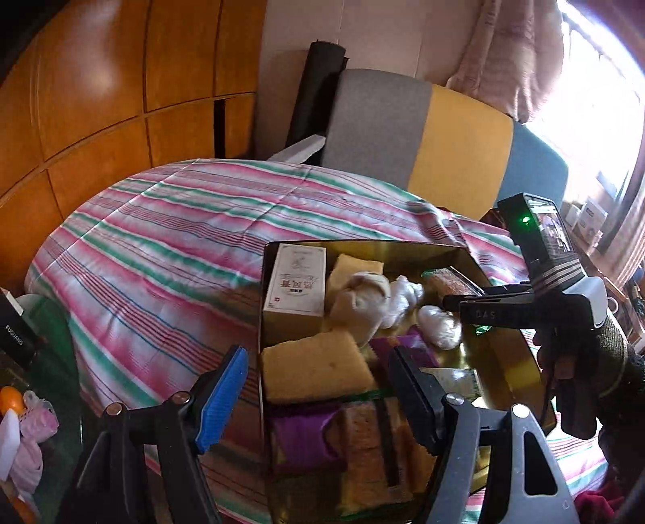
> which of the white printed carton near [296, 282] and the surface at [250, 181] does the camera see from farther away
The surface at [250, 181]
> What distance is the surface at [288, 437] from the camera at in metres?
Approx. 0.145 meters
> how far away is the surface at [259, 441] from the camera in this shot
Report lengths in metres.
Approx. 0.166 meters
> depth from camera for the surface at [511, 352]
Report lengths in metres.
Approx. 0.215 meters
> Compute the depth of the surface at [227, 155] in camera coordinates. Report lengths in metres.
Approx. 1.011 meters
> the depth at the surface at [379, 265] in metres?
Approx. 0.283 meters
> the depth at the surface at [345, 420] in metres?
Approx. 0.163 meters
